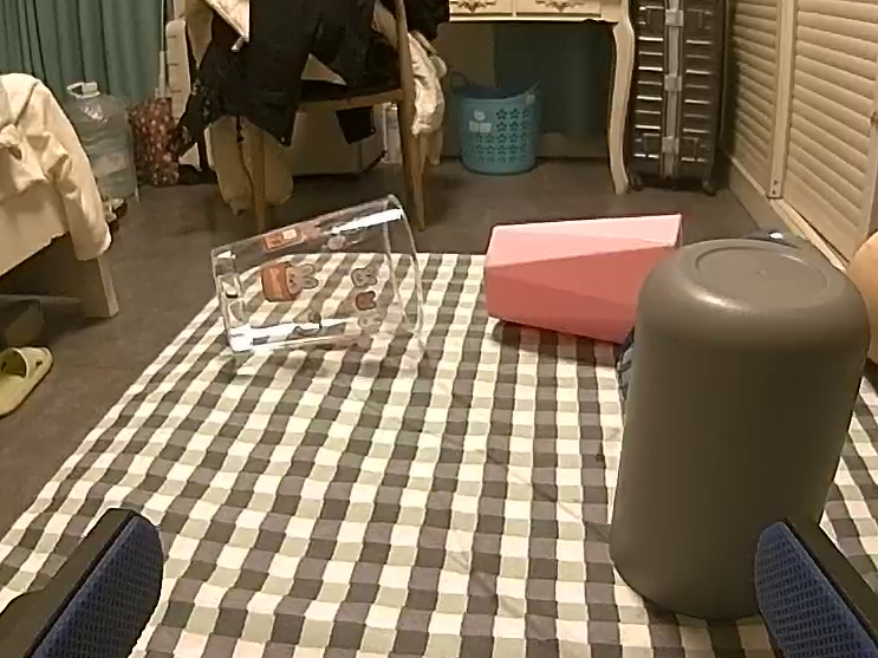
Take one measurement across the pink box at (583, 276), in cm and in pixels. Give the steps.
True span ≈ 5.7 cm
Edge pixels: (580, 220), (587, 337)
Apparent span = √((587 − 580)² + (337 − 220)²) = 117 px
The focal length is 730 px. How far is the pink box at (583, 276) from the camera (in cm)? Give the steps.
Depth = focal length × true span / apparent span = 730 × 5.7 / 117 = 35.6 cm
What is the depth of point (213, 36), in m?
1.72
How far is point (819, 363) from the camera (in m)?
0.17
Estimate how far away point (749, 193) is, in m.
2.12
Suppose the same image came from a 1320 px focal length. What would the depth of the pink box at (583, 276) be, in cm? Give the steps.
Depth = focal length × true span / apparent span = 1320 × 5.7 / 117 = 64.3 cm
